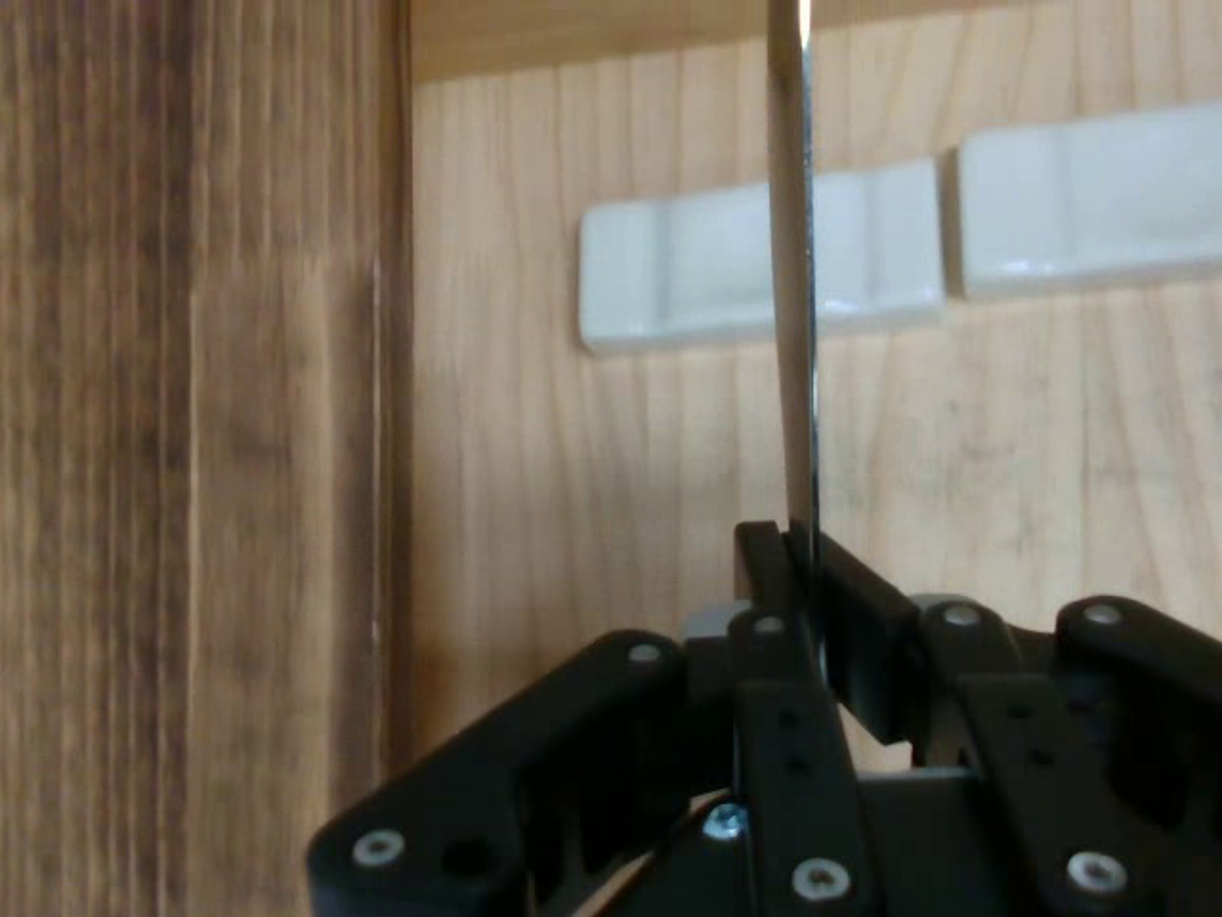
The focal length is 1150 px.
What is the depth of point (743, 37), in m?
0.352
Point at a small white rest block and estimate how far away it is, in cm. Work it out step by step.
Position in the image: (1072, 205)
Endpoints: (1083, 120), (1103, 281)
Span in pixels = √((1103 - 1083)² + (281 - 120)²) = 162 px
Physical span ≈ 4.2 cm
Distance from the camera = focal length × physical span / span in pixels = 1150 × 4.2 / 162 = 29.8 cm
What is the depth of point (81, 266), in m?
0.282
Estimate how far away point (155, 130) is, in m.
0.278
